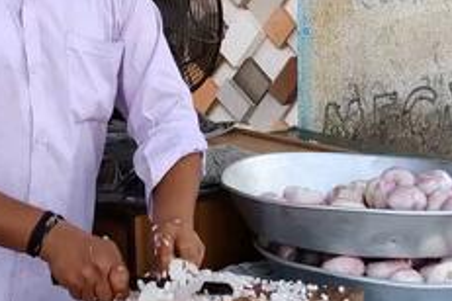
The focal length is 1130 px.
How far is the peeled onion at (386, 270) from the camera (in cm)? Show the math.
Edges: (365, 271), (411, 268)
Physical span ≈ 8.0 cm
Span in the image = √((411 − 365)² + (271 − 268)²) = 46 px
Depth = focal length × physical span ÷ span in the image = 1130 × 8.0 ÷ 46 = 196.5 cm
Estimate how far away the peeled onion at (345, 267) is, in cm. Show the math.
Edges: (321, 264), (365, 269)
Physical span ≈ 7.8 cm
Span in the image = √((365 − 321)² + (269 − 264)²) = 44 px
Depth = focal length × physical span ÷ span in the image = 1130 × 7.8 ÷ 44 = 200.3 cm
